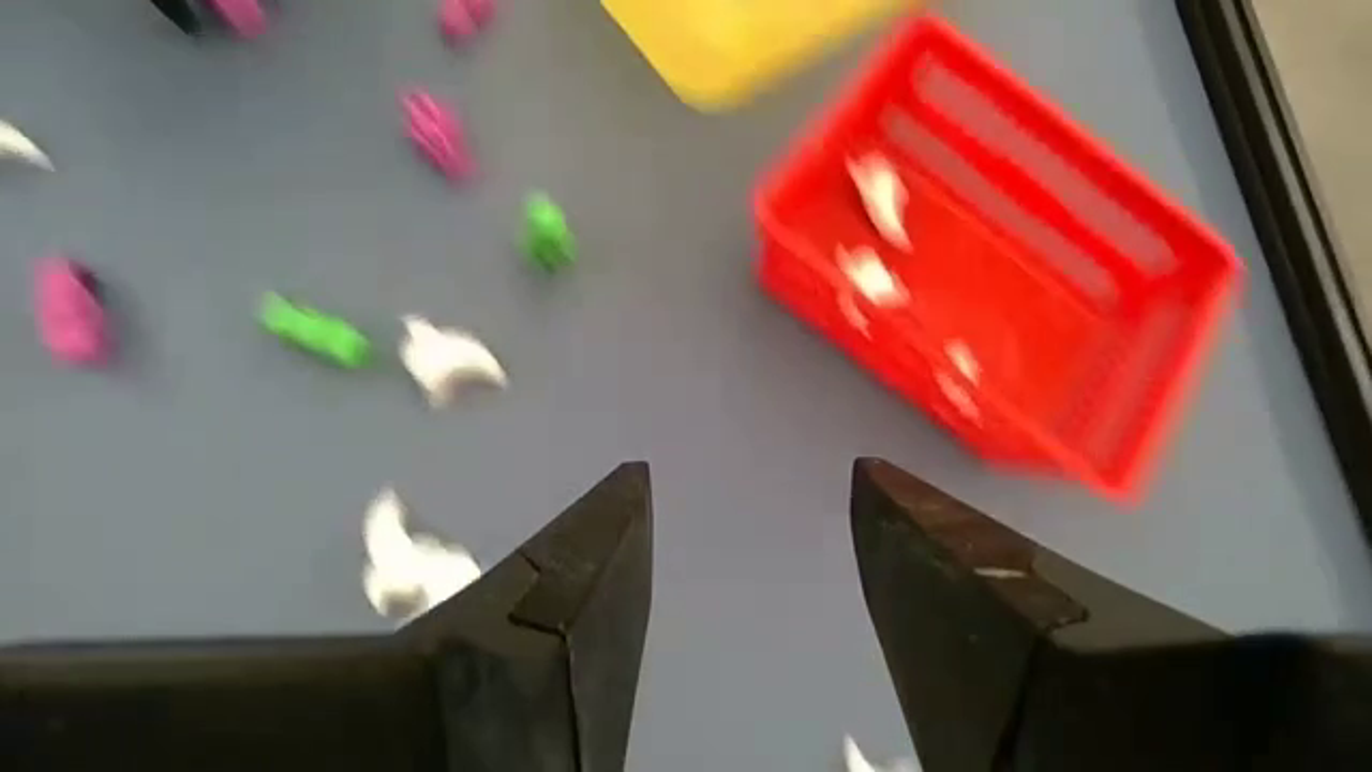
In reality, the red slotted plastic basket @ x=1040, y=335 is 15.1cm wide.
Looking at the white ghost trinket @ x=451, y=361 and the red slotted plastic basket @ x=1040, y=335, the one further back is the red slotted plastic basket.
Straight-line distance, the white ghost trinket @ x=451, y=361 to the red slotted plastic basket @ x=1040, y=335: 23.3cm.
